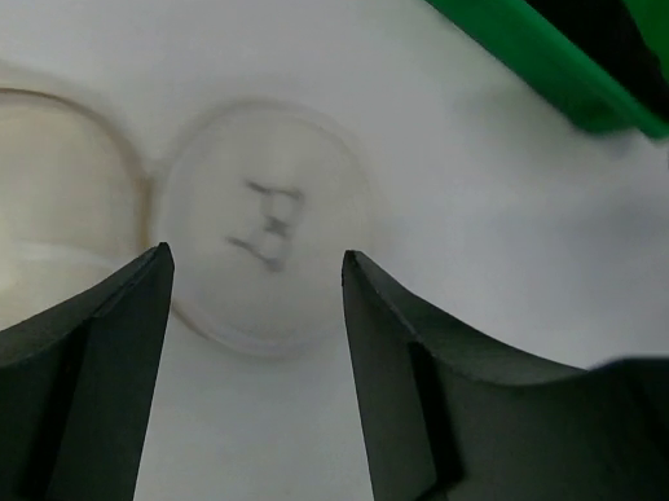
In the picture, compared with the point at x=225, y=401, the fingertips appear higher.
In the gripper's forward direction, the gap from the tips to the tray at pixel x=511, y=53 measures 25 centimetres.
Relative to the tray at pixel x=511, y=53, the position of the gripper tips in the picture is lower.
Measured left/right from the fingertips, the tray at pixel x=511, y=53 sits 18 centimetres right.
